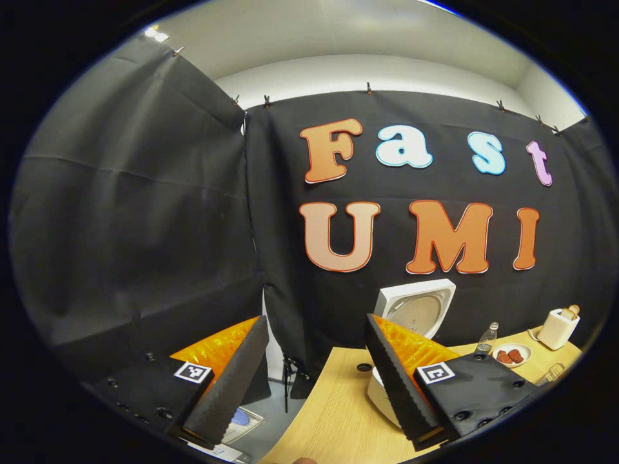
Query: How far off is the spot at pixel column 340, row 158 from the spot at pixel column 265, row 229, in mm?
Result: 495 mm
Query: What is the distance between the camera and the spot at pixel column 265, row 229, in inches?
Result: 37.3 in
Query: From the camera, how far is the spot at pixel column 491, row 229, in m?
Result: 0.562 m
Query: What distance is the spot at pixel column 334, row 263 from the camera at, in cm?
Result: 83.7 cm
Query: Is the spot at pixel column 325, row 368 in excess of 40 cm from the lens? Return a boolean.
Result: true
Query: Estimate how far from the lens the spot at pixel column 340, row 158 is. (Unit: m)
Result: 0.814 m
